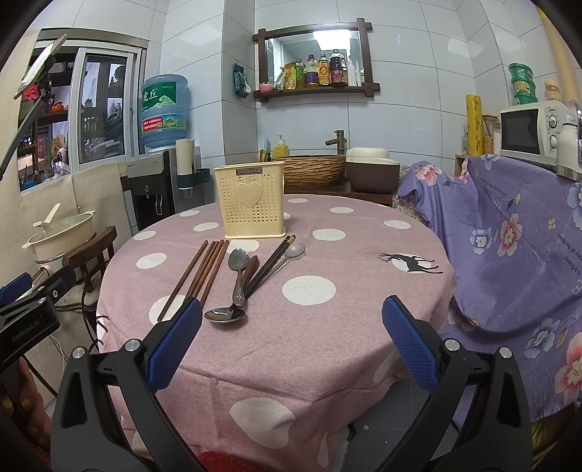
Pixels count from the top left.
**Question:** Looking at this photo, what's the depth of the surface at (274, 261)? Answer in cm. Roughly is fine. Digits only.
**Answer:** 36

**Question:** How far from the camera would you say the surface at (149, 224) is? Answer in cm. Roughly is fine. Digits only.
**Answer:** 104

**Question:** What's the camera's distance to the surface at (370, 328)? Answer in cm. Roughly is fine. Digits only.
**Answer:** 22

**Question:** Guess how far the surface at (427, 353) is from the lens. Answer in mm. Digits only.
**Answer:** 61

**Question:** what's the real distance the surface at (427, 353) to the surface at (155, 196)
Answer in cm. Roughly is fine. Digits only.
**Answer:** 117

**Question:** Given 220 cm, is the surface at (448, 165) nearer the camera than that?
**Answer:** Yes

